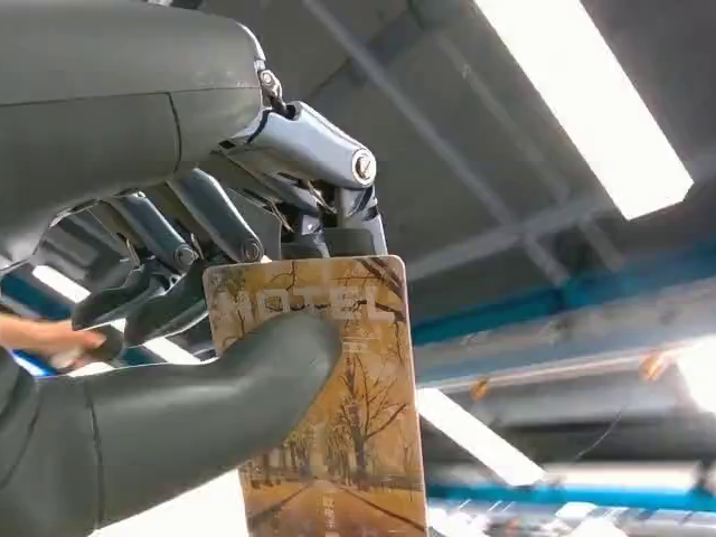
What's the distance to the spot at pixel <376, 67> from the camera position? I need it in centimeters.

Close to 170.4 cm.

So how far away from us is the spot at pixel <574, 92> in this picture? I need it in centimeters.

Roughly 135.5 cm from the viewpoint.

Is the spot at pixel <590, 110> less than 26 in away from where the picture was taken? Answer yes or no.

No

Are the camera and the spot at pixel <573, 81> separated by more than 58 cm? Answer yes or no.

Yes

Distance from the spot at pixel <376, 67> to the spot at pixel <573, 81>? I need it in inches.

My estimate is 26.0 in.

